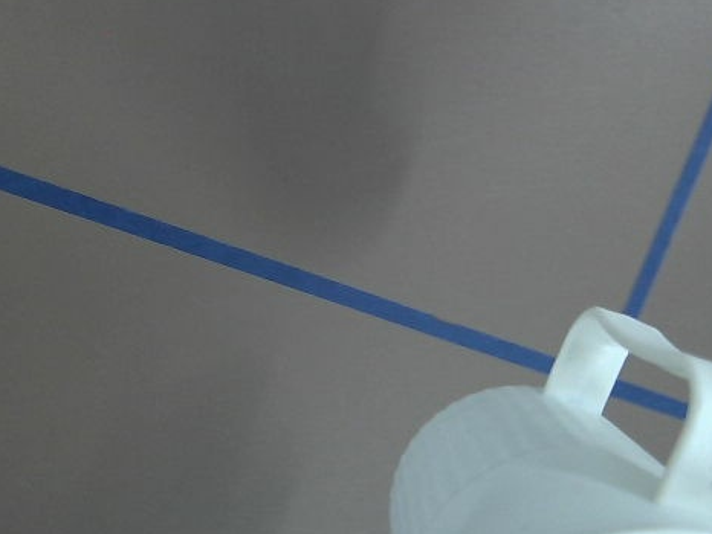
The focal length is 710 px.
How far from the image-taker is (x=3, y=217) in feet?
1.03

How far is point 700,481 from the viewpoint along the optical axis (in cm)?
15.0

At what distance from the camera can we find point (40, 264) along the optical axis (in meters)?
0.32

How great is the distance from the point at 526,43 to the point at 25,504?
0.32 metres

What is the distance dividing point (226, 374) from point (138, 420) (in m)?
0.05

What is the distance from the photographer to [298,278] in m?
0.34

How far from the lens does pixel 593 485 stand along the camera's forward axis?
0.509 ft

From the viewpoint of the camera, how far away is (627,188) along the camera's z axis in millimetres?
360

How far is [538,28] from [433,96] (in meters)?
0.06

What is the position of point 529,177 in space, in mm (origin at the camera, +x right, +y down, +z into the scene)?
(85, -44, 350)

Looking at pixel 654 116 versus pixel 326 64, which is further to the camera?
pixel 654 116

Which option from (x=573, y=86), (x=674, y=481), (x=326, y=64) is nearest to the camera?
(x=674, y=481)

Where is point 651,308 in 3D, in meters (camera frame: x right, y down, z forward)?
(0.156, 0.022, 0.374)

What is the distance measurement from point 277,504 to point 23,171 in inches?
7.79

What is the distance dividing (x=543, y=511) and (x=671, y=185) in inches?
10.42

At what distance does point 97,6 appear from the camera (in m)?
0.30

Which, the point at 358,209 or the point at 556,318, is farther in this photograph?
the point at 556,318

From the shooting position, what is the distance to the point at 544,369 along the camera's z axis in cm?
37.0

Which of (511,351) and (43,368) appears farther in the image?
(511,351)

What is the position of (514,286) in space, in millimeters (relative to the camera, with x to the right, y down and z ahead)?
(80, 10, 359)

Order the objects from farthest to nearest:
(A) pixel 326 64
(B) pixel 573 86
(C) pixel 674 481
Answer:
(B) pixel 573 86 → (A) pixel 326 64 → (C) pixel 674 481

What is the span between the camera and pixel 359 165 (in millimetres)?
335

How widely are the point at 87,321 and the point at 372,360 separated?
13.5cm
